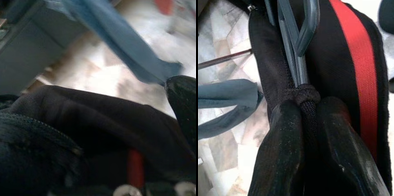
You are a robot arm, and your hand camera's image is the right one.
Question: For this image, determine the depth of the spot at pixel (x=240, y=93).
Answer: Maybe 26.7 in.

Question: what depth is the spot at pixel (x=255, y=96) at
Answer: It's roughly 31.3 in from the lens.

Question: how far is the spot at pixel (x=259, y=149) from the spot at pixel (x=261, y=117) in real life
Answer: My estimate is 34.6 in.

Question: So how far away from us is the spot at pixel (x=261, y=117) in this picture?
Answer: Approximately 36.4 in.

Question: Does the camera see the spot at pixel (x=286, y=96) from a shorter distance than the spot at pixel (x=259, y=149)? Write 1 for yes and 0 for no.
Answer: 0

Question: Find out if the spot at pixel (x=206, y=65) is farther than 50 in from the camera
Write 1 for yes and 0 for no.
Answer: 0

Question: I'm wondering how far the spot at pixel (x=206, y=65) is from the spot at pixel (x=255, y=96).
Answer: Close to 10.2 in.

